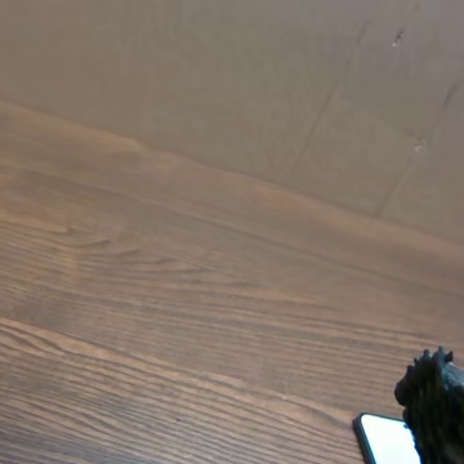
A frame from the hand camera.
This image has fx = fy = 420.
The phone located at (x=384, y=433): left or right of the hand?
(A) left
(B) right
B
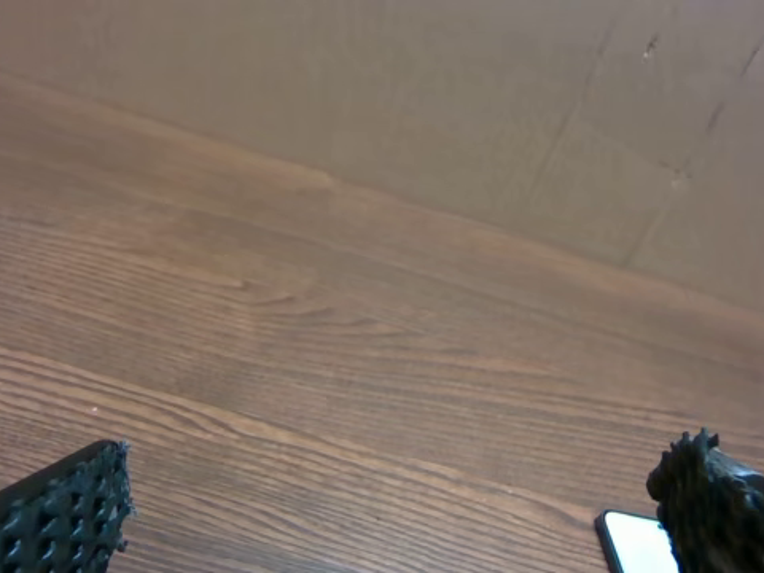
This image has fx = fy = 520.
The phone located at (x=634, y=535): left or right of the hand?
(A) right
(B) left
A
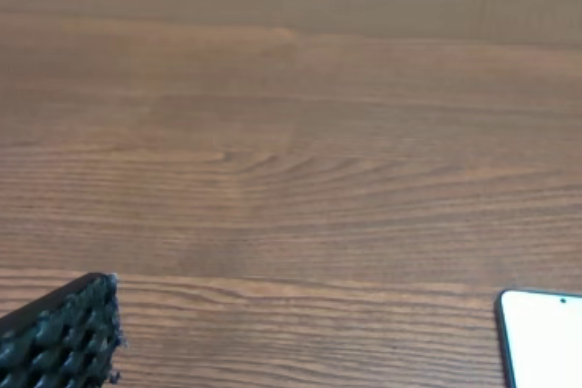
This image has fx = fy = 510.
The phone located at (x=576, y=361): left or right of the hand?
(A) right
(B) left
A
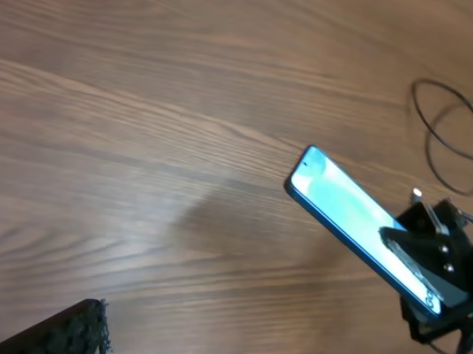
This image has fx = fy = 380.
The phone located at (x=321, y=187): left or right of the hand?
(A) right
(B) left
A
